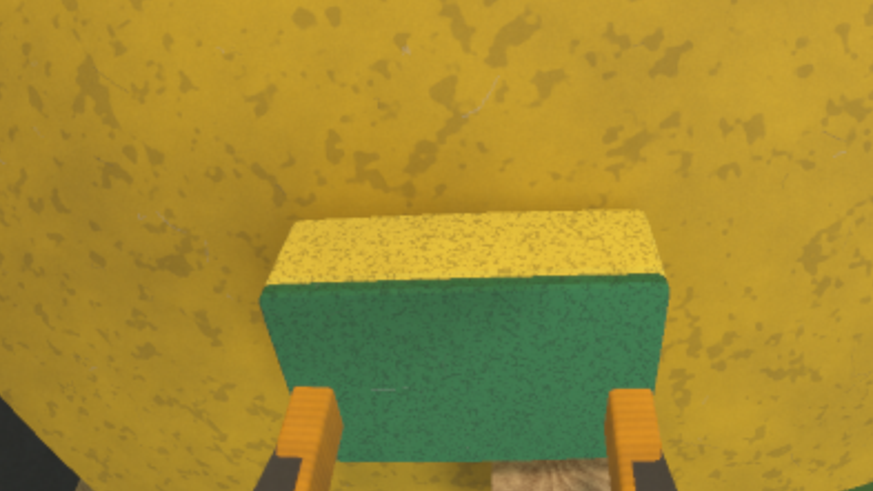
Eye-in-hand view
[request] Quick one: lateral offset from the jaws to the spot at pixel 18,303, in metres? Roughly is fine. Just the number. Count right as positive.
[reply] -0.20
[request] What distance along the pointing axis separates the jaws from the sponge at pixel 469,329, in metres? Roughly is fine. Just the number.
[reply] 0.04
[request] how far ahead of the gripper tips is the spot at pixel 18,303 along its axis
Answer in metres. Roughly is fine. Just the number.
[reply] 0.08
